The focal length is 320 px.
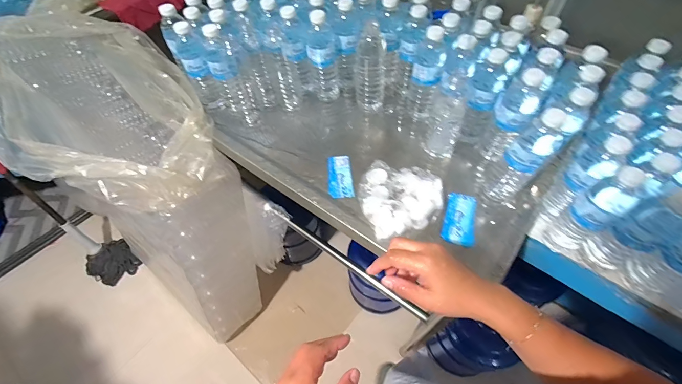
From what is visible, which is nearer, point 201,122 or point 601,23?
point 201,122

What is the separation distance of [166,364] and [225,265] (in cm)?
54.3

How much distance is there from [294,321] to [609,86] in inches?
50.32

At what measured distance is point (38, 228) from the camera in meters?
1.653

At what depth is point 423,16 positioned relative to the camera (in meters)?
0.640

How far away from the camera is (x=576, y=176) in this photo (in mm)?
530

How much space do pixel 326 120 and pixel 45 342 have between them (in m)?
1.498

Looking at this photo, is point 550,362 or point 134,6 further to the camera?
point 134,6

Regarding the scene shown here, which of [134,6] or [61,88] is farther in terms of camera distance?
[134,6]

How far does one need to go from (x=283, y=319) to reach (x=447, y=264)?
116.2cm

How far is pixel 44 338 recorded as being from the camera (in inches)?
51.30

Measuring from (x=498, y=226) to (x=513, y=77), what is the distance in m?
0.272

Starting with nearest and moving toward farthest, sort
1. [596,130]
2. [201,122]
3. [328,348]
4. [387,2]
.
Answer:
[328,348] → [596,130] → [387,2] → [201,122]

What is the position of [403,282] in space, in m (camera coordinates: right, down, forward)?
(0.071, 0.103, 0.366)

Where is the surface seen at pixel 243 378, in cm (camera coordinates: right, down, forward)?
(-37.8, 72.4, 124.3)

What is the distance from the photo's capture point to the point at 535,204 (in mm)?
593

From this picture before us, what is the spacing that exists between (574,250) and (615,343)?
678 millimetres

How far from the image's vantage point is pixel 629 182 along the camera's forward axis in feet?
1.491

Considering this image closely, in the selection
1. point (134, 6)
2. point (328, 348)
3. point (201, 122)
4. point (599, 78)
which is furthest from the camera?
point (134, 6)

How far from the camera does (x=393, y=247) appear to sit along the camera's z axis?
15.00 inches

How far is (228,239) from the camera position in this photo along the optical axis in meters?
0.949

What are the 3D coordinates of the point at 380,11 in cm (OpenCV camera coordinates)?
(8.6, -39.3, 69.6)

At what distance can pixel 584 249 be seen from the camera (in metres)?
0.566
